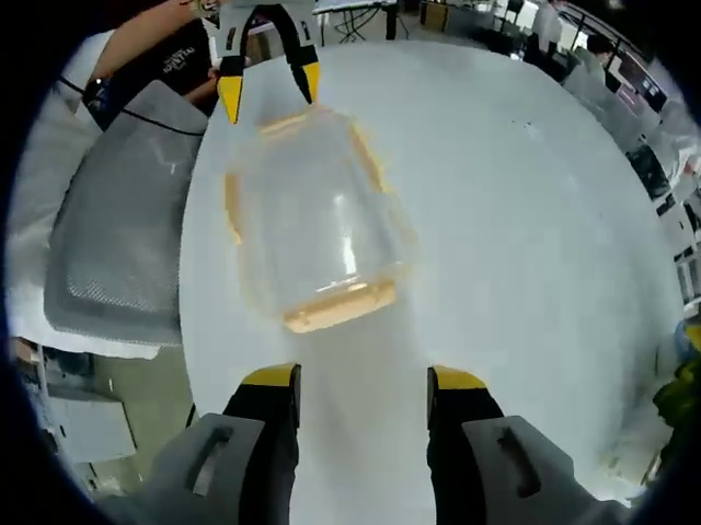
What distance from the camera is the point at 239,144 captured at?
0.276 meters

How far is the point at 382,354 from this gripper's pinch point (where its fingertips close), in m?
0.054

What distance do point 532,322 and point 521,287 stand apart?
0.124ft

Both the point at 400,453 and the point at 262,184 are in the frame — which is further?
the point at 262,184

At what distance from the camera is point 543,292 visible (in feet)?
0.612

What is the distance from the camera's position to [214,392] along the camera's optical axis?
16.8 centimetres

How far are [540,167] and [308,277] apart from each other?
1.164 feet

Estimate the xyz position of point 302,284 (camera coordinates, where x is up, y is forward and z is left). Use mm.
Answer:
(-16, 201, 50)

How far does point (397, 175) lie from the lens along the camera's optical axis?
0.237 m

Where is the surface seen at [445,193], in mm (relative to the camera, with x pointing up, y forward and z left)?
(79, 228, -91)

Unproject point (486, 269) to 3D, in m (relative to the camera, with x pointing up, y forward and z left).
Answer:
(-0.003, 0.198, -0.121)

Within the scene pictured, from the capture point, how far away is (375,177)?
237mm

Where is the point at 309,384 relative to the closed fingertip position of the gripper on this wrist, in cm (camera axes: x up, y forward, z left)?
(-4.3, 4.4, 5.3)

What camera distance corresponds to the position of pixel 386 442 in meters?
0.152

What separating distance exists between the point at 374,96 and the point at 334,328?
1.135 feet

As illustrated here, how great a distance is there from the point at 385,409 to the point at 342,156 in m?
0.263

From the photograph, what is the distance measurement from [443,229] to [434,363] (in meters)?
0.125

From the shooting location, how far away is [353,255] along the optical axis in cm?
20.8

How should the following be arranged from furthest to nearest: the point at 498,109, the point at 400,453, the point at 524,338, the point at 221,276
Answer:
the point at 498,109 → the point at 221,276 → the point at 524,338 → the point at 400,453

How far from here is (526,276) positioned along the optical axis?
0.194m

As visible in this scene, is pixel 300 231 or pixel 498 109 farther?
pixel 498 109

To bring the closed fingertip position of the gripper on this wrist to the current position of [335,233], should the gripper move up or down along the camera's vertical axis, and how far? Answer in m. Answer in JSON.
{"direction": "up", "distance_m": 0.087}

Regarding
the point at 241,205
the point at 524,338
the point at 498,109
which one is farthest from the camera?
the point at 498,109

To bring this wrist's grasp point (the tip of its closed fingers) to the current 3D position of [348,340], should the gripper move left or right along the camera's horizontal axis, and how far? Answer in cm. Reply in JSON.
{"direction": "left", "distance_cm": 2.0}

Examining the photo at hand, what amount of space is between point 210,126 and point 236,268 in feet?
1.078

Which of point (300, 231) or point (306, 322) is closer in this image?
point (306, 322)

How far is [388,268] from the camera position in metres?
0.203
